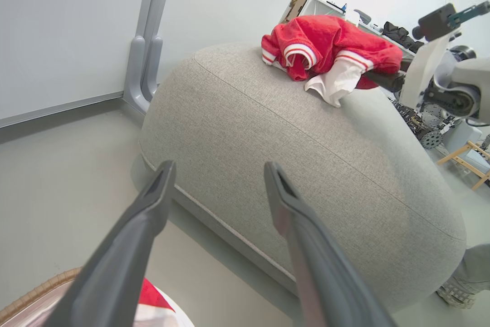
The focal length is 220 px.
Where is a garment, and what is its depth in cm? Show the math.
Position in the image: (316, 47)
Endpoints: (313, 88), (346, 22)
Apparent size = √((346 − 313)² + (88 − 22)²) = 74 px
Real size ≈ 11.2 cm
Depth = focal length × real size / apparent size = 220 × 11.2 / 74 = 33.3 cm
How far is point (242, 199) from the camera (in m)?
0.356
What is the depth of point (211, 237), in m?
0.503
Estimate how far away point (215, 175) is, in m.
0.363
